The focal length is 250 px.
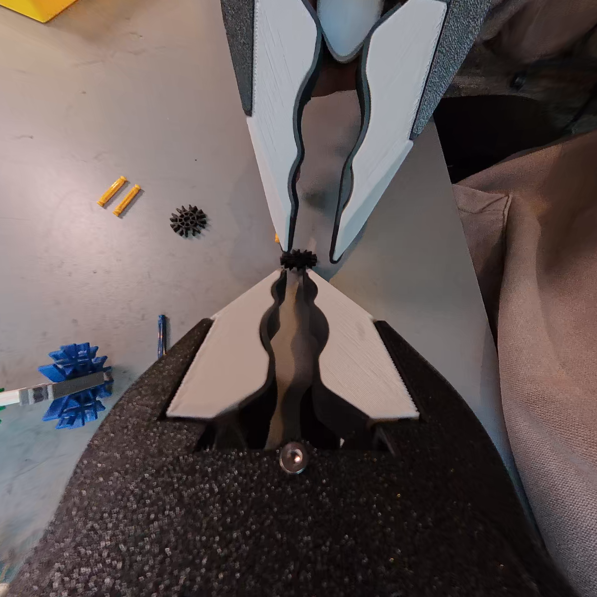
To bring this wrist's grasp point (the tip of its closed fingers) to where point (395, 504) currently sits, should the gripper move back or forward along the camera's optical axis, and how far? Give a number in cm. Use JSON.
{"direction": "back", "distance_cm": 10.7}

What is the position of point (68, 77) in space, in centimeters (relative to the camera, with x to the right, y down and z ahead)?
(-18.4, -17.7, 20.1)

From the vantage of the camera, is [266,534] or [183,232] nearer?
[266,534]

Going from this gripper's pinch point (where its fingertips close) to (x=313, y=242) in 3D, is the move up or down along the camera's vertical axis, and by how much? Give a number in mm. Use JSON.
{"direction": "up", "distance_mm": 24}

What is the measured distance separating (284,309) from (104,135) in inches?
7.48

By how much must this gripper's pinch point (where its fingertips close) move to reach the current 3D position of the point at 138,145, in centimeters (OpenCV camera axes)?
(-11.9, -9.9, 3.3)

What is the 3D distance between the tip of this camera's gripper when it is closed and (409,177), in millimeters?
122

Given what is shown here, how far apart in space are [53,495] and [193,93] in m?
0.277

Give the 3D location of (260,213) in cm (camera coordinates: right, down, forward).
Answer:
(-2.7, -6.0, 17.5)

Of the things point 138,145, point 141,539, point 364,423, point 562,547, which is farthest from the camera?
point 138,145

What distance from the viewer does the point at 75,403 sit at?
0.112m

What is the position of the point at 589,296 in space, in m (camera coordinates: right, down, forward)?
(0.145, -0.001, 0.125)

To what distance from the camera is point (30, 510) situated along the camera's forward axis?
0.388ft

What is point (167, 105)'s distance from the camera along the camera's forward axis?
0.199 m

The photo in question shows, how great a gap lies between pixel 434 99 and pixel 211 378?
0.434 feet

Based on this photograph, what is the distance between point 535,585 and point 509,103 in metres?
0.452

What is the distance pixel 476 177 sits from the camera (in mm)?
215

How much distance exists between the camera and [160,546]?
0.041 m

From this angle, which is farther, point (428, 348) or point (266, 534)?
point (428, 348)

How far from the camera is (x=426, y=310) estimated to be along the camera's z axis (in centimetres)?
16.0

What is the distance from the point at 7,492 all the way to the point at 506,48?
1.436 ft

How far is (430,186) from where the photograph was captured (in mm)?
190

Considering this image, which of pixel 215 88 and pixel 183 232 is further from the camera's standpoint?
pixel 215 88

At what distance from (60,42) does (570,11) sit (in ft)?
1.277

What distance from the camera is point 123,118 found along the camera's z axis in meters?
0.192

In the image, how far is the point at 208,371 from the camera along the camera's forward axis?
0.076 metres

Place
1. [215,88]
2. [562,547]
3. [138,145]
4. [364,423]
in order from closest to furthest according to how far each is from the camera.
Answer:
1. [364,423]
2. [562,547]
3. [138,145]
4. [215,88]
